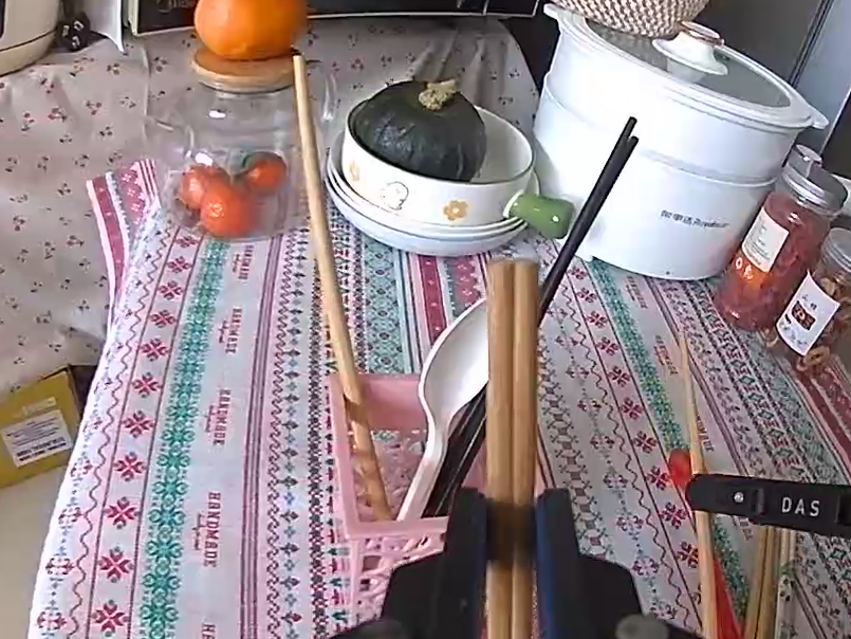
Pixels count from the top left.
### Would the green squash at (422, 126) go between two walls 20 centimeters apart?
yes

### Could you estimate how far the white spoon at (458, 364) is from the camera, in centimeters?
25.7 centimeters

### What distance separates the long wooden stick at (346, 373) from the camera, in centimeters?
24.6 centimeters

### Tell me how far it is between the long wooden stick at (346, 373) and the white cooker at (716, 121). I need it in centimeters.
32.7 centimeters

